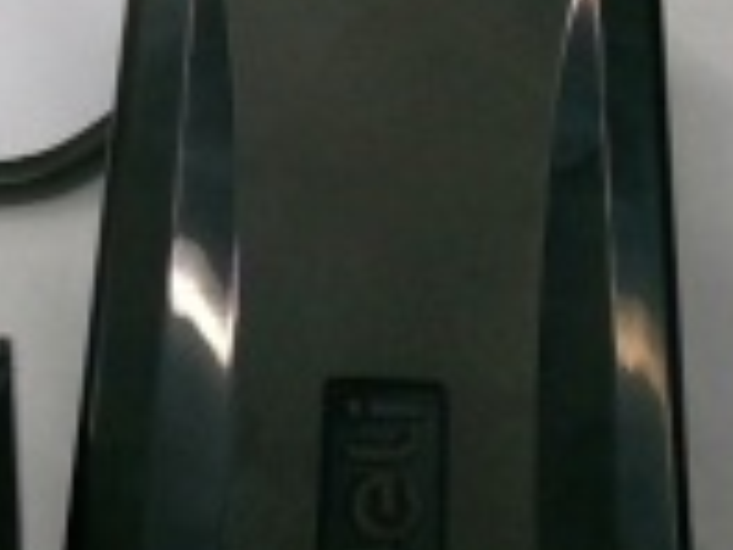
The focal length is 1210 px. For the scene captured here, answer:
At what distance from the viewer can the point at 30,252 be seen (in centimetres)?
13.3

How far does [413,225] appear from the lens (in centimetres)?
10.1

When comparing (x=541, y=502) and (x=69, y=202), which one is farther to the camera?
(x=69, y=202)

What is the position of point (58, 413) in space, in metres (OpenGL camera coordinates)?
(-0.033, -0.015, -0.126)

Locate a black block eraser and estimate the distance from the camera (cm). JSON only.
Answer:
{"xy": [397, 213], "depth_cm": 10.1}

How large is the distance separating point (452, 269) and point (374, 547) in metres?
0.024

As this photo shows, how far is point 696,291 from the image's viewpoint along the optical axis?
13.2 centimetres

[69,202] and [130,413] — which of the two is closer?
[130,413]

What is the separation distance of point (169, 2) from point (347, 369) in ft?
0.125

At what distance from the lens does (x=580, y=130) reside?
10.5cm

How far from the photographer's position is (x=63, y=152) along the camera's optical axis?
0.438ft

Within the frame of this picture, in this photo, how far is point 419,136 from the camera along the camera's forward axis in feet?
0.342

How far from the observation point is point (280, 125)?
10.4 centimetres

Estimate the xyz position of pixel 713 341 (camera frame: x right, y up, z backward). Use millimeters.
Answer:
(37, -7, -130)

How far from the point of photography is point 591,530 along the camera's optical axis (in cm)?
9.2
